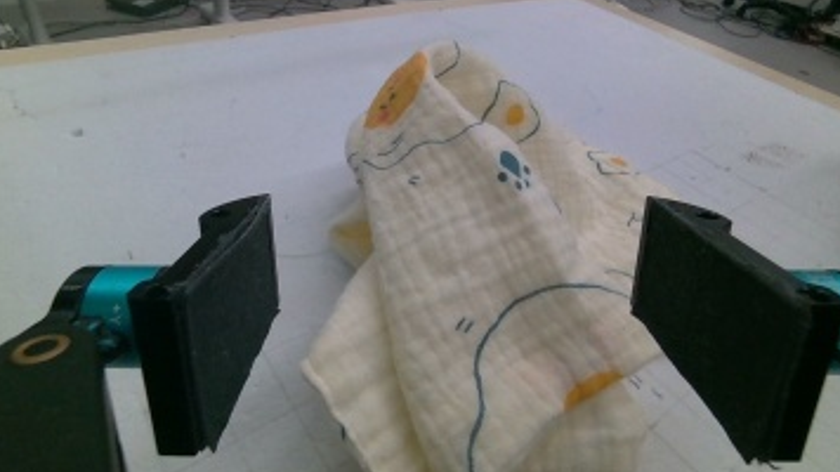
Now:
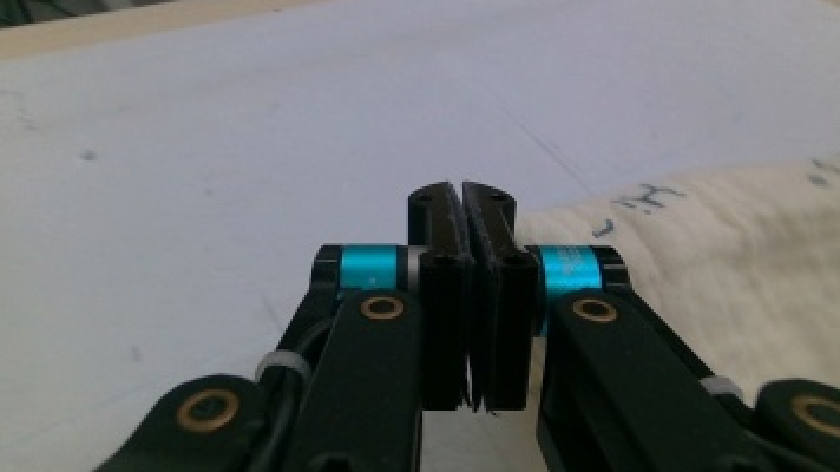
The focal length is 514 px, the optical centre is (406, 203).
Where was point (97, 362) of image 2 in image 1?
[100, 261]
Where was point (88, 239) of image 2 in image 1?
[84, 186]
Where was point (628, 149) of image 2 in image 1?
hidden
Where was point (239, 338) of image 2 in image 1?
hidden
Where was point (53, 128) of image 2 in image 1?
[45, 114]
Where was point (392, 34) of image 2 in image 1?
[329, 54]
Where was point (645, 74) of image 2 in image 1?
[530, 82]
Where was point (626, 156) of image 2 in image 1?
hidden
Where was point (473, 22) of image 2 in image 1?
[394, 47]
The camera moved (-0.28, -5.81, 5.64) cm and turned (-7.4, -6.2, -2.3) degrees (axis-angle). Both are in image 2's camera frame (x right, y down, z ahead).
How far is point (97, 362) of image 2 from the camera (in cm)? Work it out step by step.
Match in image 1: (100, 261)
Lens distortion: small
Corrected for the turn = (100, 261) rotated by (7.4, 6.2, 2.3) degrees = (172, 182)
Parallax in y = 182 - 362 = -180 px
Pixels from centre = 182 - 203 = -21 px
Depth = (focal length × move down - pixels from centre × move ahead) / parallax = (514 × (-5.81) - (-21) × 5.64) / (-180) = (-2986.34 - (-118.44)) / (-180) = -2867.9 / (-180) = 15.9 cm
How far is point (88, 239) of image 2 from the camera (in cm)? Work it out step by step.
Match in image 1: (84, 186)
Lens distortion: small
Corrected for the turn = (84, 186) rotated by (7.4, 6.2, 2.3) degrees = (155, 110)
Parallax in y = 110 - 239 = -129 px
Pixels from centre = 110 - 203 = -93 px
Depth = (focal length × move down - pixels from centre × move ahead) / parallax = (514 × (-5.81) - (-93) × 5.64) / (-129) = (-2986.34 - (-524.52)) / (-129) = -2461.82 / (-129) = 19.1 cm
